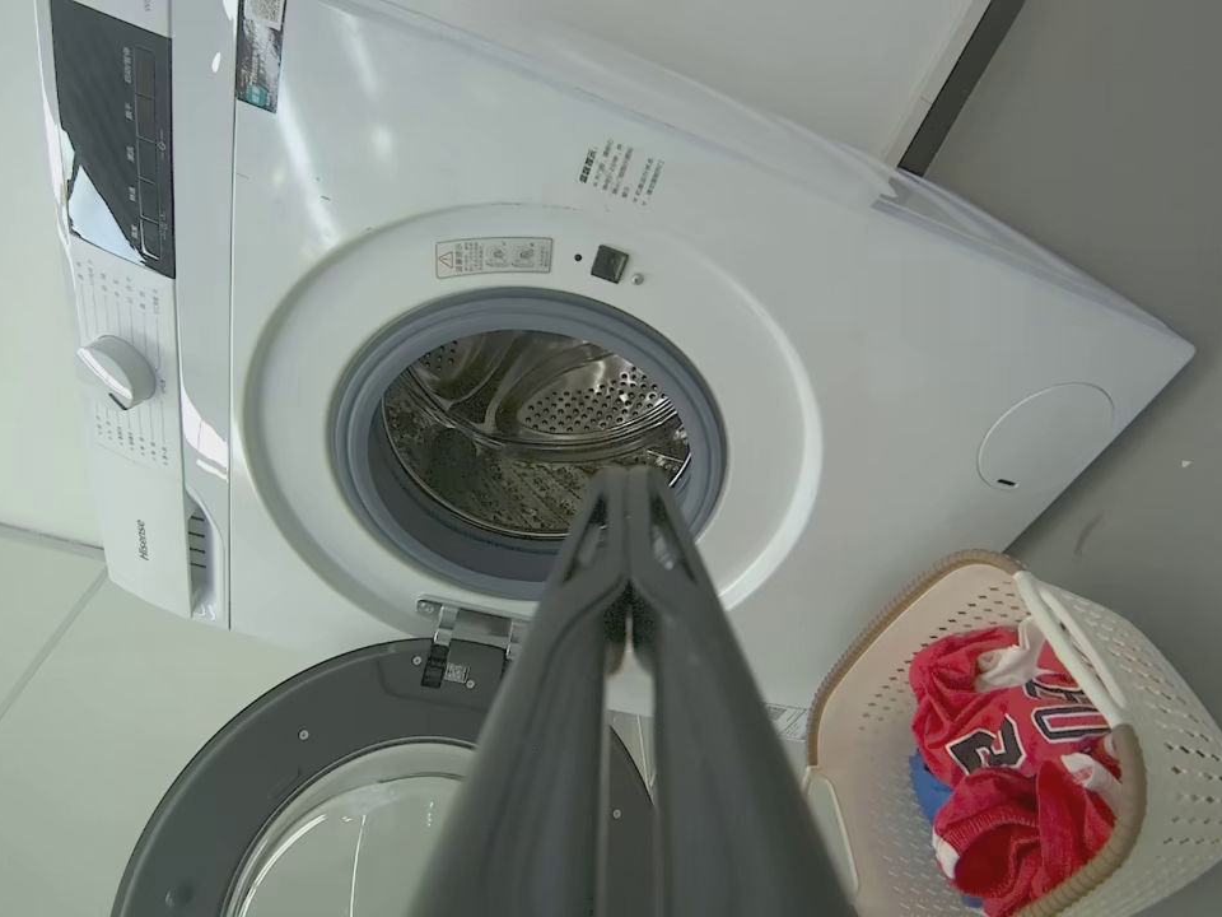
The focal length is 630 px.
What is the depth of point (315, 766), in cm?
55.1
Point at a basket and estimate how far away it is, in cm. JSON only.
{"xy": [1186, 806], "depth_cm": 34.5}
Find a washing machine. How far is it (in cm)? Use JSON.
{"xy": [474, 269], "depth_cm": 44.1}
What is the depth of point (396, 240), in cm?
42.3
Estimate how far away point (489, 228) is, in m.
0.420
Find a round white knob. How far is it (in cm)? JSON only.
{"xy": [111, 358], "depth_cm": 45.4}
